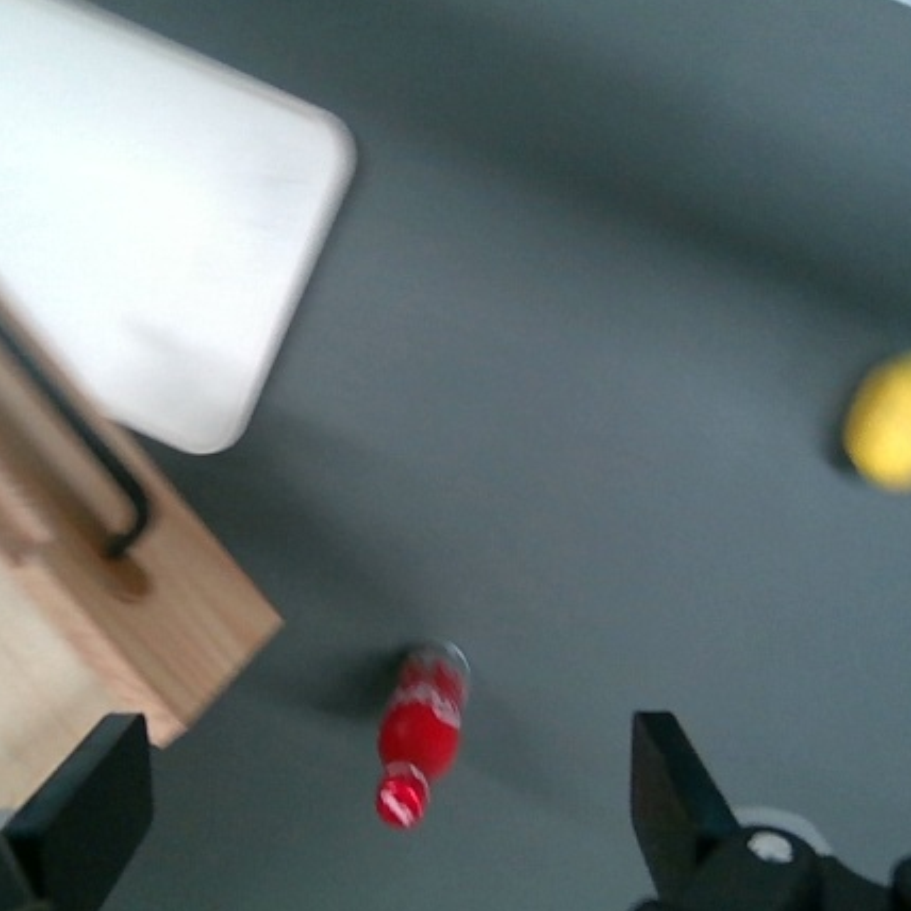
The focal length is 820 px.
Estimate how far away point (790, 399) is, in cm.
58.7
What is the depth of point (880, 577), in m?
0.599
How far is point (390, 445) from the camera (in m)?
0.617
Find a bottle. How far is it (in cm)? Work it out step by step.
Location: (420, 729)
Endpoints: (382, 728), (458, 741)
Apparent size = sqrt((458 - 382)**2 + (741 - 728)**2) = 77 px
Real size ~ 4.9 cm
Distance = focal length * real size / apparent size = 820 * 4.9 / 77 = 52.2 cm
